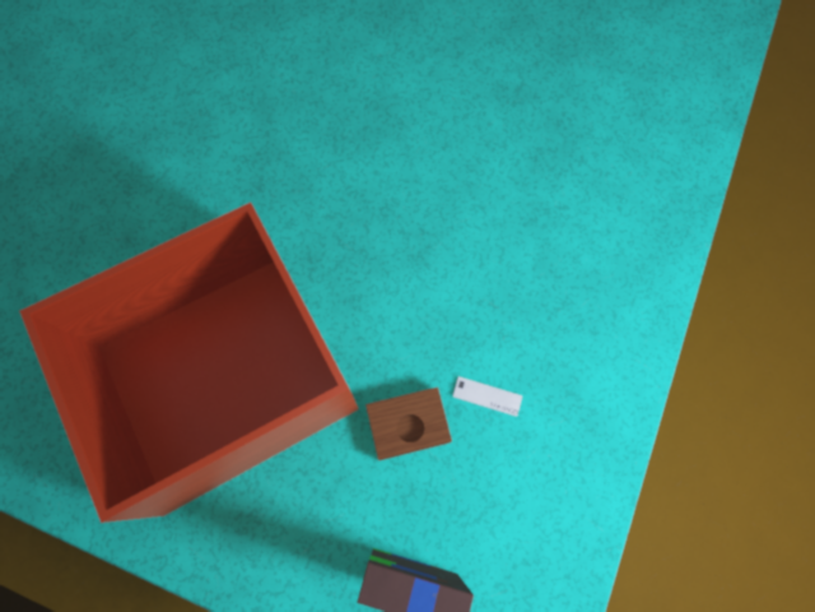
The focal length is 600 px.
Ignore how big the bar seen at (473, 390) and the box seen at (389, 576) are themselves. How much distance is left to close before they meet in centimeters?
16.0
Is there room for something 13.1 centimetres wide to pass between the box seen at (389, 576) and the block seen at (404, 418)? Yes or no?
no
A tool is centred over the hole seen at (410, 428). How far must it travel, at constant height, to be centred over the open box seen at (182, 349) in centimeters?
19.9
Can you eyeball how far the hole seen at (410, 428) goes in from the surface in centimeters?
1.1
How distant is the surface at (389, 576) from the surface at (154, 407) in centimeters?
30.2
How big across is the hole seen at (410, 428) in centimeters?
2.8
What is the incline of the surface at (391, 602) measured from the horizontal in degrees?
0
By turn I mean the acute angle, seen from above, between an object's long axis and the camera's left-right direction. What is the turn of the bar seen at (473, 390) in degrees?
17
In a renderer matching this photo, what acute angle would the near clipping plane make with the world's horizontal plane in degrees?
17
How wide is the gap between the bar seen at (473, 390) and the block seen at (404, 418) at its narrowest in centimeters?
1.5
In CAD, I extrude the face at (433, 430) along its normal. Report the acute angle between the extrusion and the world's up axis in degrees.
0
